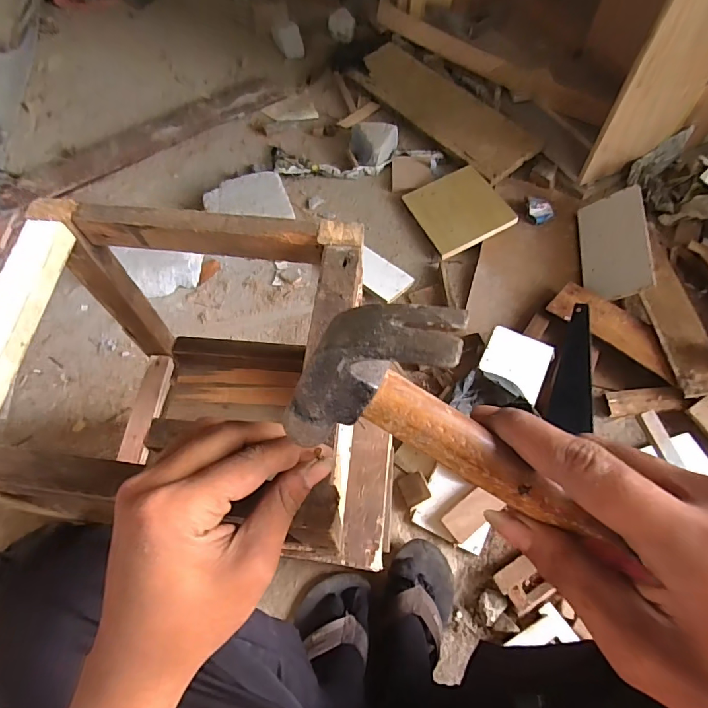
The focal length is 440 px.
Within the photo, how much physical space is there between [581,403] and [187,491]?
756 mm

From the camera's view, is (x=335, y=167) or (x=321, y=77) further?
(x=321, y=77)

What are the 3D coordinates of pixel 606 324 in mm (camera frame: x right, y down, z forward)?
(508, -59, 888)

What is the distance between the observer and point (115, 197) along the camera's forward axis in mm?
1161

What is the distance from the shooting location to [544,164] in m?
1.15

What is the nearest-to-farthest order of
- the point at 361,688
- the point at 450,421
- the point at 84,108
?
1. the point at 450,421
2. the point at 361,688
3. the point at 84,108

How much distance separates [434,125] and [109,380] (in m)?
1.07

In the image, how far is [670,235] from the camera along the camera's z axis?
1.06 meters

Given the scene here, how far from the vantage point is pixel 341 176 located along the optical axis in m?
1.18

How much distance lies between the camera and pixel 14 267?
31.6 centimetres

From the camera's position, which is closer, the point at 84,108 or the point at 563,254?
the point at 563,254

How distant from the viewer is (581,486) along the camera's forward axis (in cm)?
15.0

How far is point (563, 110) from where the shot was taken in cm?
119.0

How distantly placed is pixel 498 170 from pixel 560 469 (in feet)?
3.77

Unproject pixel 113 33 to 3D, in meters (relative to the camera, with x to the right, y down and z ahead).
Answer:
(-0.871, -1.164, 1.602)

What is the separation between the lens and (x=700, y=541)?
132 mm

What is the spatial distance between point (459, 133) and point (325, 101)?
43.8cm

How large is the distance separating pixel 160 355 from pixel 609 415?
0.78 metres

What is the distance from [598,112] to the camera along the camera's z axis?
44.12 inches

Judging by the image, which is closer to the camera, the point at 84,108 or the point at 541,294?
the point at 541,294

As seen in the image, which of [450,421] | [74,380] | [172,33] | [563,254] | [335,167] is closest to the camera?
[450,421]

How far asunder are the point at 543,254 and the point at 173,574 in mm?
1045

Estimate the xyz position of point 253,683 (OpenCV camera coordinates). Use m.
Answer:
(-0.086, 0.283, 0.378)
